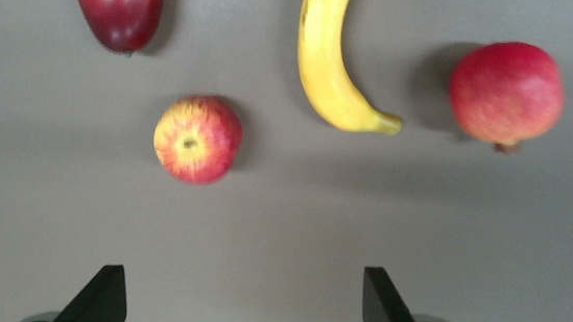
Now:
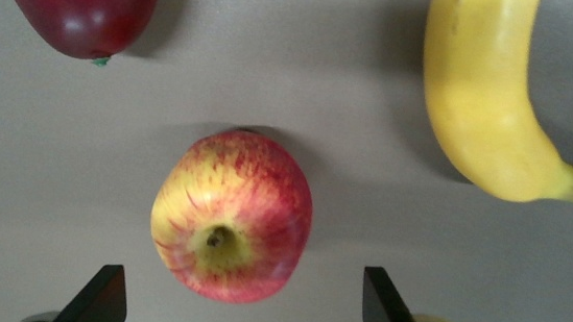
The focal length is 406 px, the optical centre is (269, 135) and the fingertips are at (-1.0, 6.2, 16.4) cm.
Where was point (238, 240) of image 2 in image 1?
[199, 144]
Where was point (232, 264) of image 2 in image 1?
[196, 157]
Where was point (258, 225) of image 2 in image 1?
[209, 136]
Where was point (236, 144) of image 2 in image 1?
[199, 98]
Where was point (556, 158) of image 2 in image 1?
[366, 106]
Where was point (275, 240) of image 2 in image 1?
[218, 144]
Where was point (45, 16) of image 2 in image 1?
[102, 31]
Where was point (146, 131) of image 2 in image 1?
[150, 98]
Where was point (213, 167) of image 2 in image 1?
[187, 107]
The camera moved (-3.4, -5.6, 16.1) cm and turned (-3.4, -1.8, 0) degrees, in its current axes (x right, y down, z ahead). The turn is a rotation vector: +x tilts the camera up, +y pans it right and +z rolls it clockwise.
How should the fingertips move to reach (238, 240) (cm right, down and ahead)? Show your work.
Same point in image 1: (199, 144)
Lens distortion: small
With the camera's turn undone = (199, 144) rotated by (3.4, 1.8, 0) degrees = (212, 120)
Disparity in y = 120 - 240 = -120 px
Pixels from centre = 120 - 135 = -15 px
Depth = (focal length * move down - pixels from centre * move ahead) / disparity = (406 * (-5.6) - (-15) * 16.1) / (-120) = (-2273.6 - (-241.5)) / (-120) = -2032.1 / (-120) = 16.9 cm
Right of the camera = (x - centre x) * depth / focal length = (238 - 269) * 16.9 / 406 = -1.3 cm
Down from the camera = (y - centre y) * depth / focal length = (240 - 135) * 16.9 / 406 = 4.4 cm
Offset = (right, down, depth) - fingertips = (-1.3, 4.4, 16.9) - (-1.0, 6.2, 16.4) = (-0.3, -1.8, 0.5) cm
Between the fingers? maybe
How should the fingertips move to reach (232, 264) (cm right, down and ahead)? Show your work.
Same point in image 1: (196, 157)
Lens distortion: small
With the camera's turn undone = (196, 157) rotated by (3.4, 1.8, 0) degrees = (209, 133)
Disparity in y = 133 - 264 = -131 px
Pixels from centre = 133 - 135 = -2 px
Depth = (focal length * move down - pixels from centre * move ahead) / disparity = (406 * (-5.6) - (-2) * 16.1) / (-131) = (-2273.6 - (-32.2)) / (-131) = -2241.4 / (-131) = 17.1 cm
Right of the camera = (x - centre x) * depth / focal length = (232 - 269) * 17.1 / 406 = -1.6 cm
Down from the camera = (y - centre y) * depth / focal length = (264 - 135) * 17.1 / 406 = 5.4 cm
Offset = (right, down, depth) - fingertips = (-1.6, 5.4, 17.1) - (-1.0, 6.2, 16.4) = (-0.6, -0.8, 0.7) cm
Between the fingers? maybe
